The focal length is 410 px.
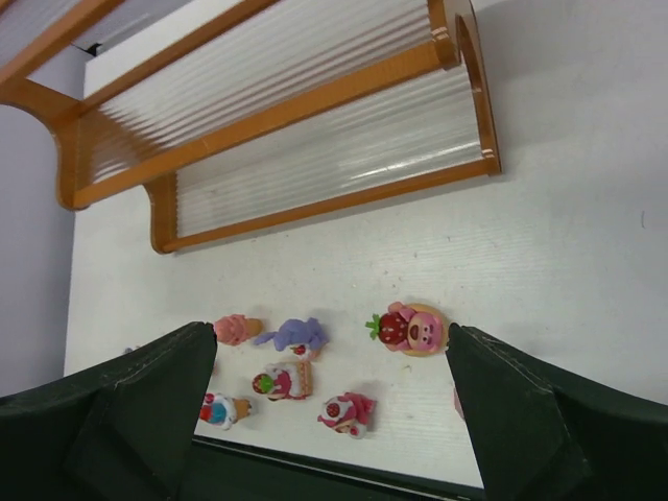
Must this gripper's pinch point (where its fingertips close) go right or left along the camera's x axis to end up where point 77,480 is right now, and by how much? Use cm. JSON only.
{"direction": "left", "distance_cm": 3.6}

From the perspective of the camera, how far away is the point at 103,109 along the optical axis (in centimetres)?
51.7

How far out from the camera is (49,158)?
0.817 meters

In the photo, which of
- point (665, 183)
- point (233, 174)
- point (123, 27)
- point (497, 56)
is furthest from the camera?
point (123, 27)

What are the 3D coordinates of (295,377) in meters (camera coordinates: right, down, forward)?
(-0.041, 0.146, 0.468)

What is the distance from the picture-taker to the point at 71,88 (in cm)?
84.7

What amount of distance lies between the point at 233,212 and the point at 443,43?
0.374 metres

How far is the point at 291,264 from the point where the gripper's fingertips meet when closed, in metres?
0.361

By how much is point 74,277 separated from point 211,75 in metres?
0.510

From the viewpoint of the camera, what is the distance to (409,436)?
1.357 feet

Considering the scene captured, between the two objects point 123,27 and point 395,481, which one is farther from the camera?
point 123,27

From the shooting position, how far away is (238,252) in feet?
1.818

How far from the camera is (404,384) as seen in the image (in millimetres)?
422

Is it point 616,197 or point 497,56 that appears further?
point 497,56

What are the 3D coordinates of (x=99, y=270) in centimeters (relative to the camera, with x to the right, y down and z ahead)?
(-41.0, 3.8, 72.0)

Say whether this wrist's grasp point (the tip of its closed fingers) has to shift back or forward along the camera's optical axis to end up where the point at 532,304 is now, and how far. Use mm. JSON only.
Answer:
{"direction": "forward", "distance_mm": 219}

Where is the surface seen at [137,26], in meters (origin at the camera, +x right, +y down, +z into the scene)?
(-0.352, -0.402, 0.734)

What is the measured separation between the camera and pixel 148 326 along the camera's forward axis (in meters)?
0.638

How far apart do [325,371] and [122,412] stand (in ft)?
1.352

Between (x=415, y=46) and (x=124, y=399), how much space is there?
11.66 inches

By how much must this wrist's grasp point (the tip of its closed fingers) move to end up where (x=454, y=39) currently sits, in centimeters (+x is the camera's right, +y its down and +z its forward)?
(8.5, -16.0, 12.5)

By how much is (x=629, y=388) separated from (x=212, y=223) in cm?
50.6

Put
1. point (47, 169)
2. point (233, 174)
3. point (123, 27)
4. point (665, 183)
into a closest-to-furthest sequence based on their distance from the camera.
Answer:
point (665, 183) < point (233, 174) < point (123, 27) < point (47, 169)

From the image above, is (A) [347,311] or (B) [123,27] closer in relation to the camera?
(A) [347,311]

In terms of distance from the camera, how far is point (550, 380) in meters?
0.079

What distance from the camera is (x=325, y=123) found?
50.0 centimetres
